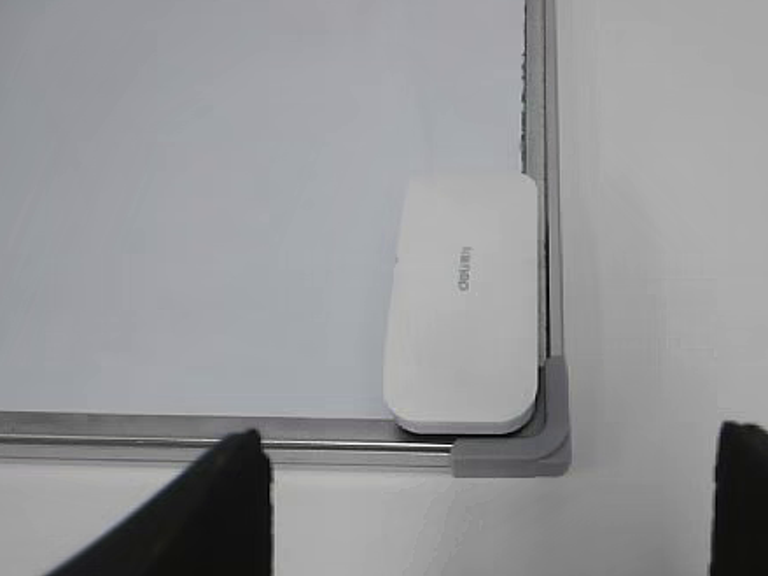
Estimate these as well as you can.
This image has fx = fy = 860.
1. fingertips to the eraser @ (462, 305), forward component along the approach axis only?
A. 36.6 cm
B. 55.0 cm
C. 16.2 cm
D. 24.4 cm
D
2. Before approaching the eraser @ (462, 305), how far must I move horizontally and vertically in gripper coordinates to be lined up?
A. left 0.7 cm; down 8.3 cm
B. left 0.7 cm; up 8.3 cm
A
